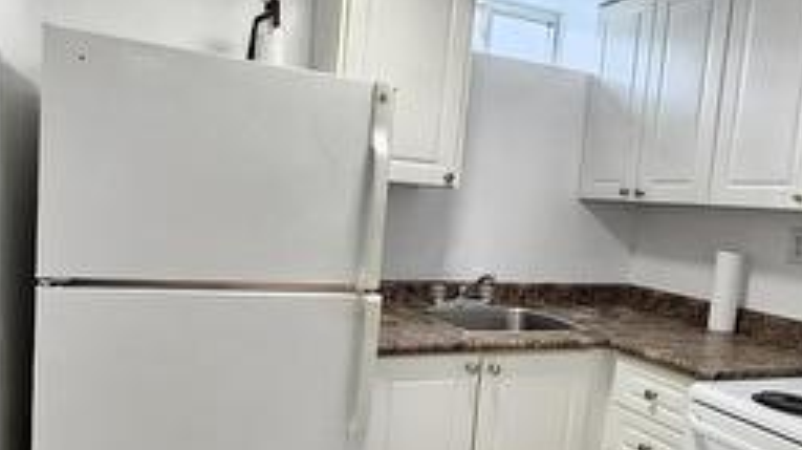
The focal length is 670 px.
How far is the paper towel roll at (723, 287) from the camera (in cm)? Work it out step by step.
Endpoints: (731, 250), (722, 336)
Actual size ≈ 31.8 cm
Size in pixels = √((731 − 722)² + (336 − 250)²) = 86 px
Distance = focal length × actual size / size in pixels = 670 × 31.8 / 86 = 247.7 cm
